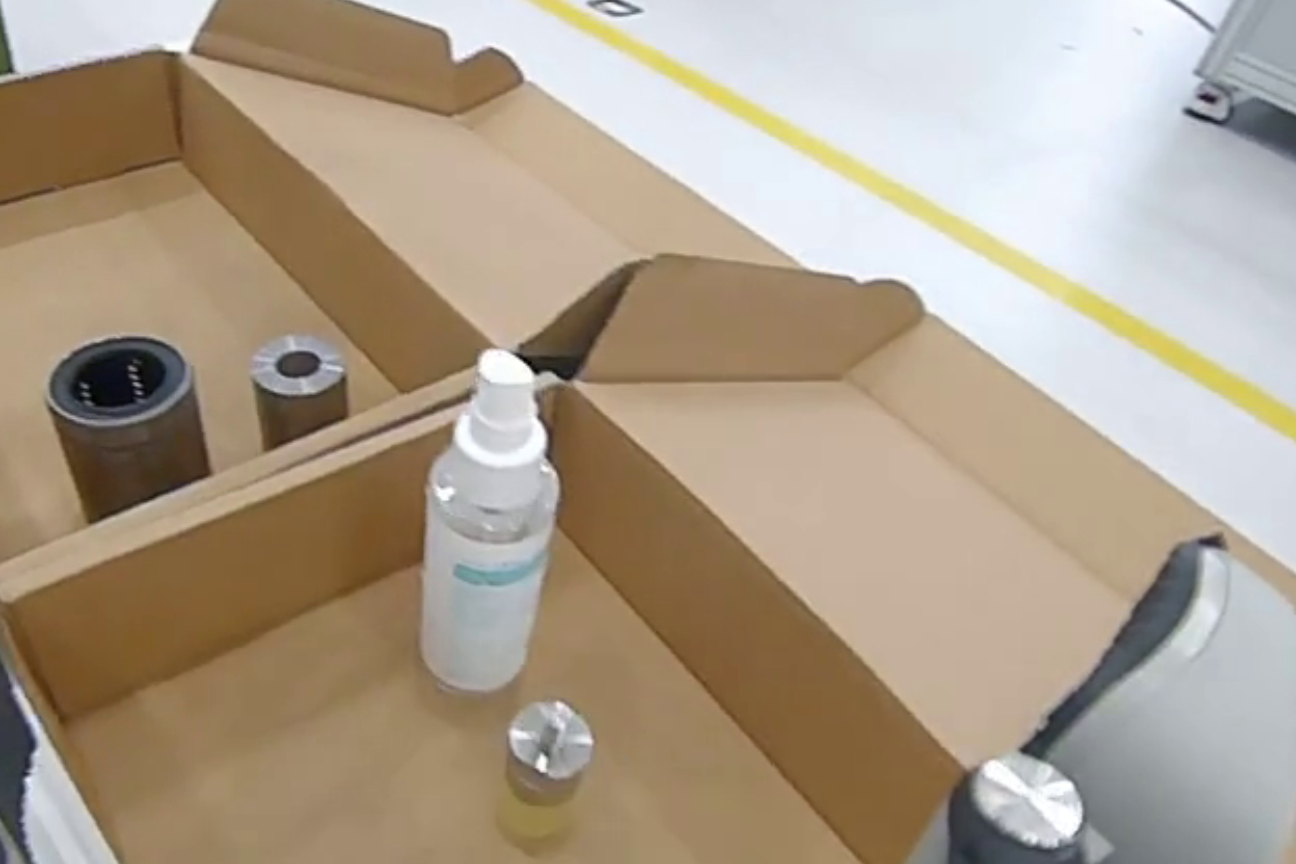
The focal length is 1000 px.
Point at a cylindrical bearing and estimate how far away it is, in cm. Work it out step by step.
Pixel: (127, 422)
Opposite edges: (61, 442), (197, 397)
Span in pixels = √((197 − 61)² + (442 − 397)²) = 143 px
Actual span ≈ 4.9 cm
Depth = focal length × actual span ÷ span in pixels = 1000 × 4.9 ÷ 143 = 34.3 cm
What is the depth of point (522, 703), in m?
0.365
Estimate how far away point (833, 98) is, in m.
2.291
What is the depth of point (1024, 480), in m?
0.474
